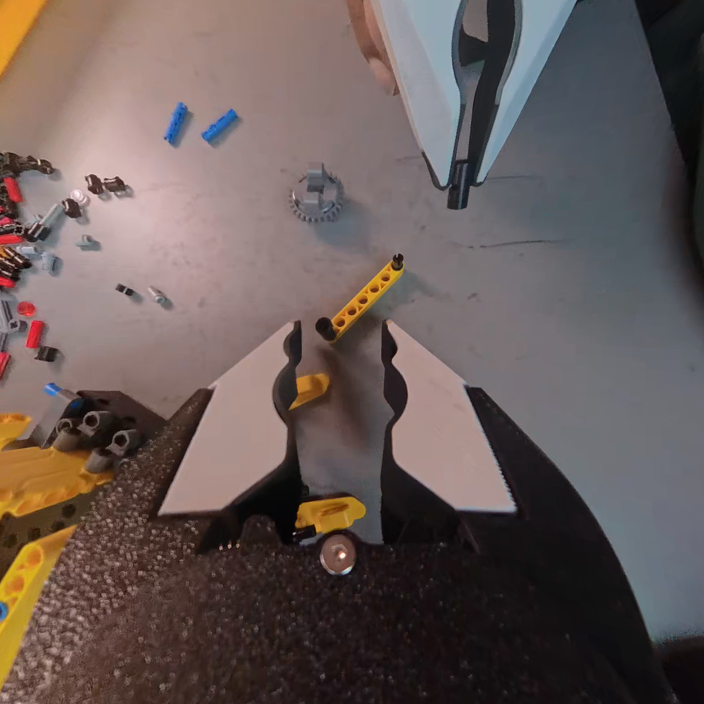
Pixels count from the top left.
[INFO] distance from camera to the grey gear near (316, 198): 0.151 meters
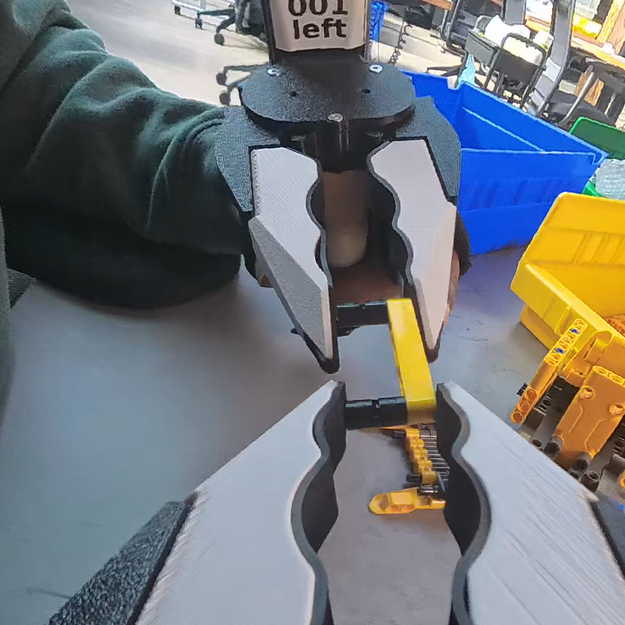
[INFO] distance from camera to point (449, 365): 0.374 meters
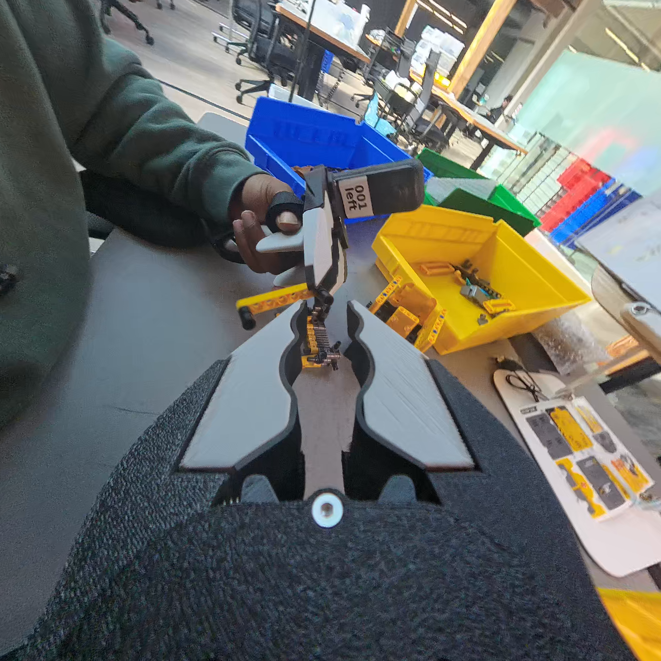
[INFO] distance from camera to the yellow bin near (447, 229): 0.480 meters
